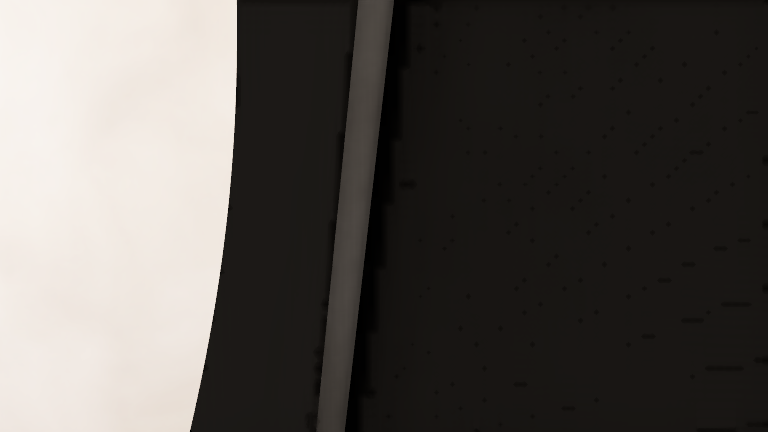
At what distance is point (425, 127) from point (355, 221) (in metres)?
0.498

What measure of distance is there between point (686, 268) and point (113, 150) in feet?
2.777

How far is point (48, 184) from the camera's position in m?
0.726

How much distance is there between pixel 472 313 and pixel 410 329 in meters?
0.127

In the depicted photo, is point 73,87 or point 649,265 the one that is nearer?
point 649,265

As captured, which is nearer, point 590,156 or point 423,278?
point 590,156

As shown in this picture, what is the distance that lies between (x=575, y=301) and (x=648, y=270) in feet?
0.077

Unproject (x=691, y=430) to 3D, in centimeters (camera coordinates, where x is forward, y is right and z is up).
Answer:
(6.2, 4.6, -3.2)

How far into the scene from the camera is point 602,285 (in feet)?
0.281

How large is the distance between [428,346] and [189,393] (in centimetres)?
78.9

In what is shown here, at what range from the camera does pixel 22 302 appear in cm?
76.7

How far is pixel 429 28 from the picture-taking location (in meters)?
0.325

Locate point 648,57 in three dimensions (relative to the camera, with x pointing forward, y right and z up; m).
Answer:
(0.079, 0.050, 0.030)

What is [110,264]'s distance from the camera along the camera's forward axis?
0.765m

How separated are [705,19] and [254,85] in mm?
78

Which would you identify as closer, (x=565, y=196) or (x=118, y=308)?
(x=565, y=196)

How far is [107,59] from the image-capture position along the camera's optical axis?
691mm

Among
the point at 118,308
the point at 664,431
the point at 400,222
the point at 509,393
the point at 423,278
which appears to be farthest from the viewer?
the point at 118,308

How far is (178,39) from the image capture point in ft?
2.275

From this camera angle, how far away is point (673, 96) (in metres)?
0.072

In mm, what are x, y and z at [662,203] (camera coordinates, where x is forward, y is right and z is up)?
(72, 48, 2)

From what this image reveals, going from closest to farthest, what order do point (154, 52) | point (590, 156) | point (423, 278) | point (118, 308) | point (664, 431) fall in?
point (664, 431) < point (590, 156) < point (423, 278) < point (154, 52) < point (118, 308)

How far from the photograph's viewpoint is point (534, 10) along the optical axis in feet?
0.434
